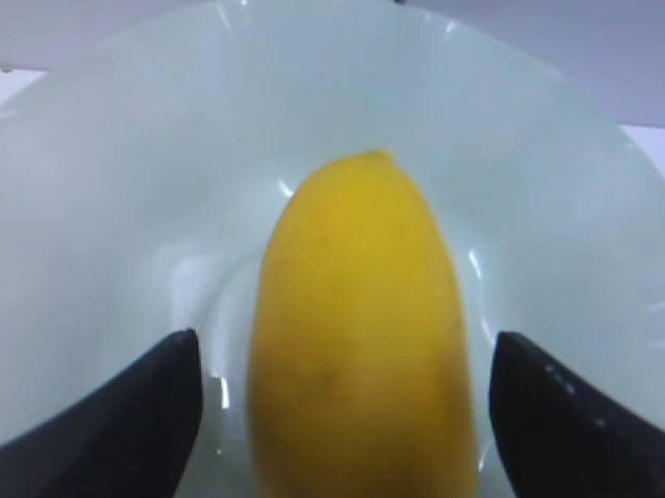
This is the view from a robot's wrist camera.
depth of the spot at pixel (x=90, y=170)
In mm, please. approx. 142 mm
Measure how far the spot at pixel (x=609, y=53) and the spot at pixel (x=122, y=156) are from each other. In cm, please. approx. 17.1 cm
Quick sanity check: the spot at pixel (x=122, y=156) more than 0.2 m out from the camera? no
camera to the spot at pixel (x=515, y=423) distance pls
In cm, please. approx. 10.6 cm
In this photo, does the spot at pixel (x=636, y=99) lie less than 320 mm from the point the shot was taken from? yes
